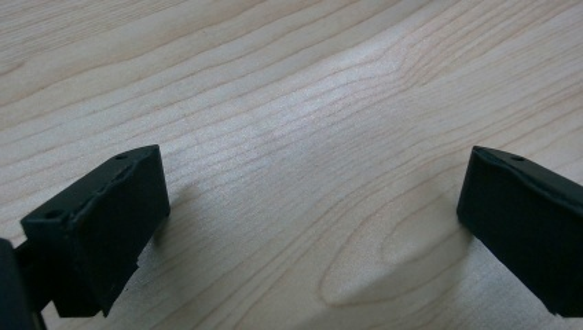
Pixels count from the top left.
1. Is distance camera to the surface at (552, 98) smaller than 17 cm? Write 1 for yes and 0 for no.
1
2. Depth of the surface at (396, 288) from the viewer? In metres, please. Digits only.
0.093
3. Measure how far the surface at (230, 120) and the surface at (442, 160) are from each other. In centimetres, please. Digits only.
8.1
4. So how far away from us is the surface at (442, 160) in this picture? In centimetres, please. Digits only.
11.0
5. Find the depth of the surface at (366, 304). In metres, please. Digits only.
0.091
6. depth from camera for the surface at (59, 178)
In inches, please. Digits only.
4.1
